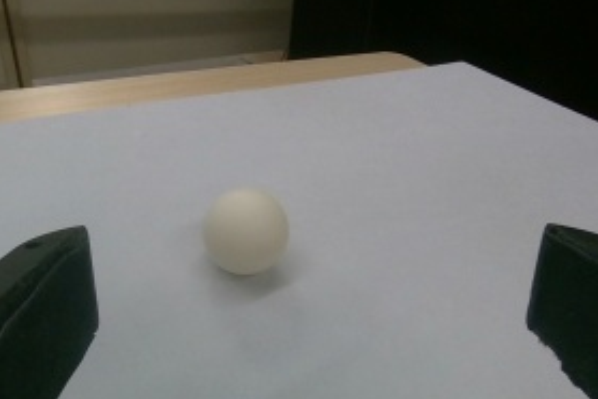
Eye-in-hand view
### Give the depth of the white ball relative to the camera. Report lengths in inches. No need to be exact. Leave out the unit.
8

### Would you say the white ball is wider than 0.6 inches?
Yes.

